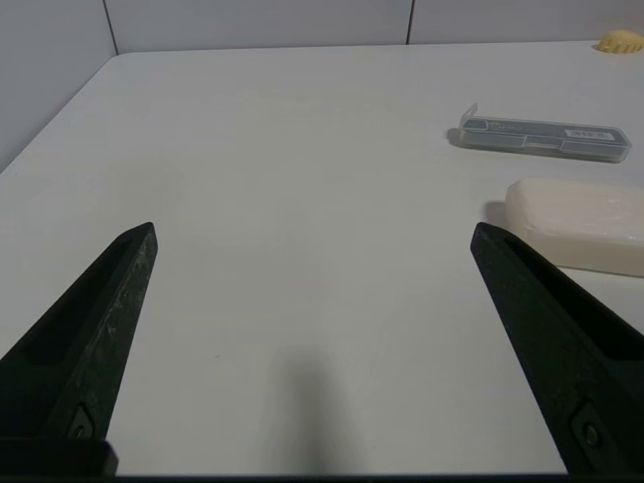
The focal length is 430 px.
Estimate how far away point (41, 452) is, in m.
0.064
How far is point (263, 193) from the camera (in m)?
0.362
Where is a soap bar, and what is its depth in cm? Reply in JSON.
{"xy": [598, 225], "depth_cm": 26.7}
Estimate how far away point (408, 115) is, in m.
0.461
